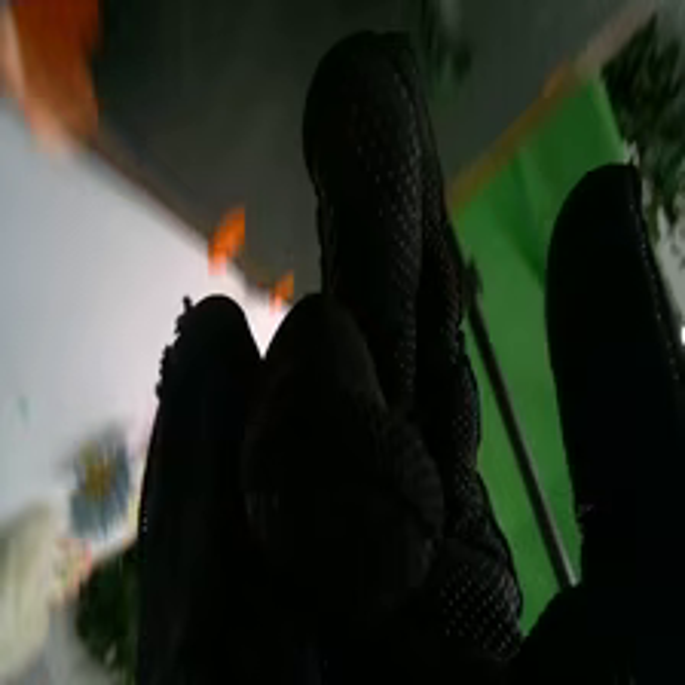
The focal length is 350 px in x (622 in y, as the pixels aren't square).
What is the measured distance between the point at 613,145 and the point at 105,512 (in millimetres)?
1529

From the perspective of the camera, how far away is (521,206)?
125.5 cm

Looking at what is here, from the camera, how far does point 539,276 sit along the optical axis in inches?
48.67

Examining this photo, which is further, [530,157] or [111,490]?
[530,157]

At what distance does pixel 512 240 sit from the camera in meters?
1.259

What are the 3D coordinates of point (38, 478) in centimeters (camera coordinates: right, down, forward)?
(-16.2, 4.1, 18.0)

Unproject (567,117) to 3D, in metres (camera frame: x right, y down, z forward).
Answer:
(0.794, -0.449, 1.229)

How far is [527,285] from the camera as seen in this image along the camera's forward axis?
124.4 centimetres

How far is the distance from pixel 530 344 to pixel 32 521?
4.411 feet

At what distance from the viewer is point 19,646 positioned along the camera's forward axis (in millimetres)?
193

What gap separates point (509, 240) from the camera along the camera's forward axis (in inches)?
49.63

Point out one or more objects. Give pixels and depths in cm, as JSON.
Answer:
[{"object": "green cloth", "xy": [527, 292], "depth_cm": 124.4}, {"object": "blue flower", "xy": [102, 484], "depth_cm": 19.1}, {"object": "pale bloom", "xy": [22, 588], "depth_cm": 18.9}]

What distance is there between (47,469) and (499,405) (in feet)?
1.558

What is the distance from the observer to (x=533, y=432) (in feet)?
4.041

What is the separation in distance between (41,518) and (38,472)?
2.9 cm

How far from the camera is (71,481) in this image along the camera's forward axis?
199 millimetres
